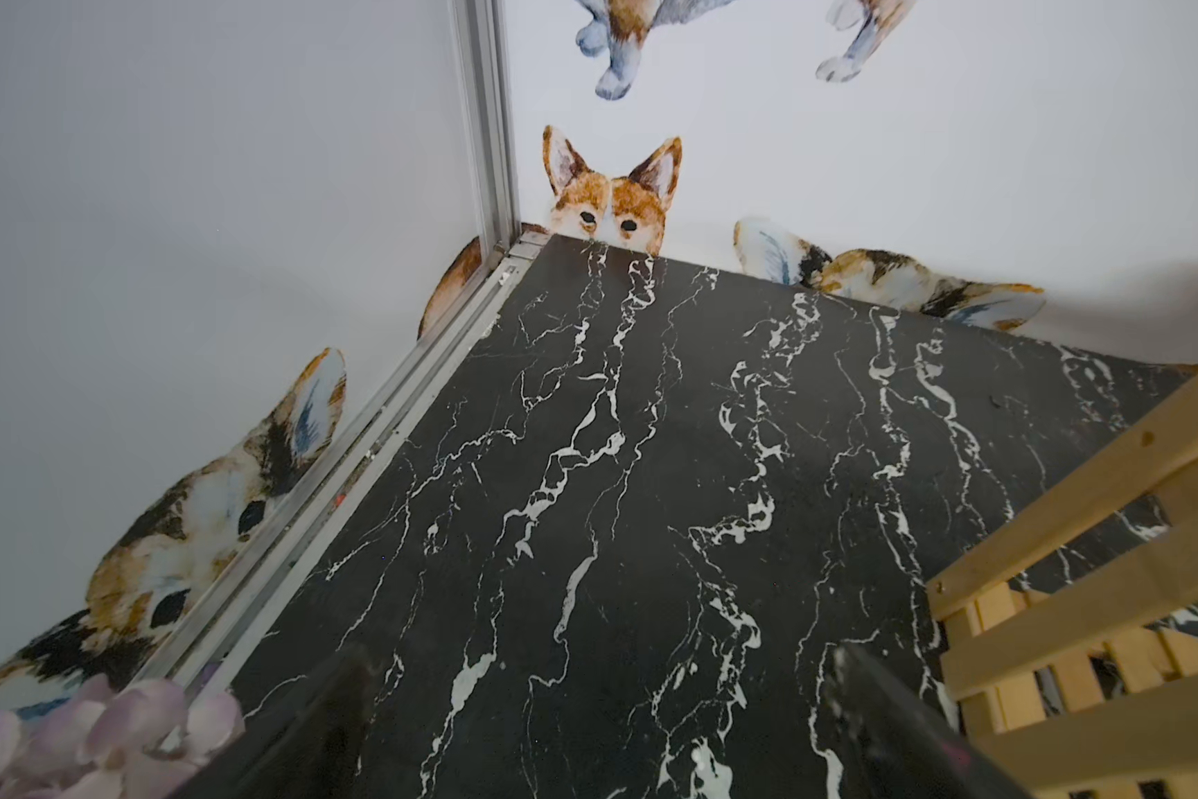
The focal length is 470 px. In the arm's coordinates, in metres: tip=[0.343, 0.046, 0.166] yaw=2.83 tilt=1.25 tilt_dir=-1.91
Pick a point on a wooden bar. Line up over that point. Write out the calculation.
Wooden bar: pixel (1084, 495)
Where the gripper would land: (578, 789)
Gap right in the image ≈ 0.198 m
Gap up in the image ≈ 0.075 m
Image right, in the arm's axes = (cos(yaw), sin(yaw)) = (cos(2.83), sin(2.83)) = (-0.952, 0.307)
Image up, in the arm's axes = (-sin(yaw), cos(yaw)) = (-0.307, -0.952)
Move = gap right · image right + gap up · image up = 0.198 · (-0.952, 0.307) + 0.075 · (-0.307, -0.952) = (-0.212, -0.011) m
Goal = tip + move = (0.343, 0.046) + (-0.212, -0.011) = (0.131, 0.035) m
Distance to move = √((-0.212)² + (-0.011)²) = 0.212 m
Lined up to begin with (within 0.02 m)? 0.212 ≥ 0.02, so no
